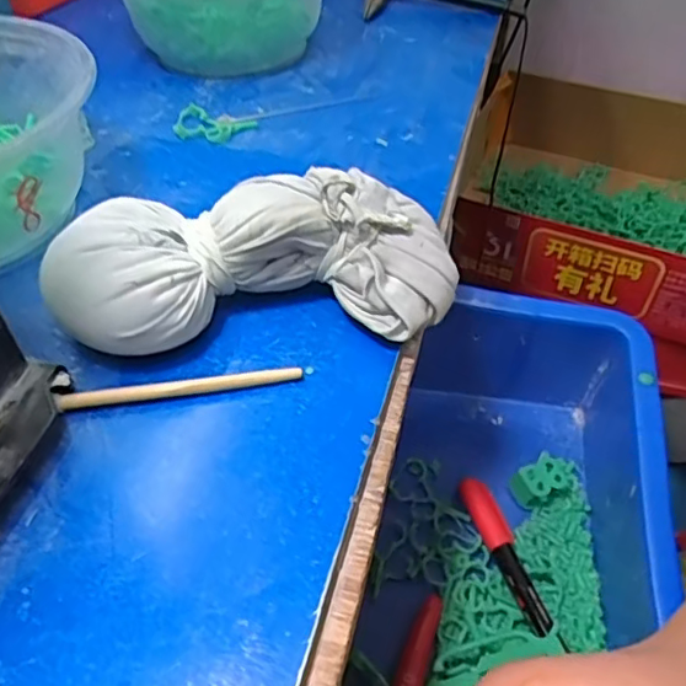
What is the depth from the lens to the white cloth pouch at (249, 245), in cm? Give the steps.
Edge pixels: (39, 271), (449, 250)
Physical size across the view ≈ 14.5 cm
Apparent size = √((449 - 39)² + (271 - 250)²) = 411 px
Focal length ≈ 690 px
Depth = focal length · physical size / apparent size = 690 · 14.5 / 411 = 24.3 cm
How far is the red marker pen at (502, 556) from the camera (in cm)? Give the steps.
Edge pixels: (467, 478), (547, 634)
Physical size across the view ≈ 8.6 cm
Apparent size = √((547 - 467)² + (634 - 478)²) = 175 px
Depth = focal length · physical size / apparent size = 690 · 8.6 / 175 = 33.9 cm
